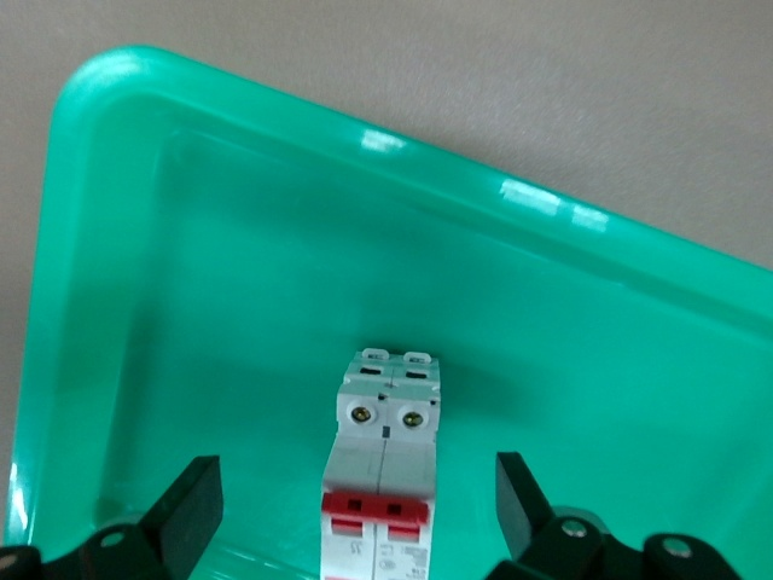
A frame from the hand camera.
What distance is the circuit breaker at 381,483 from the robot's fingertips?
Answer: 0.025m
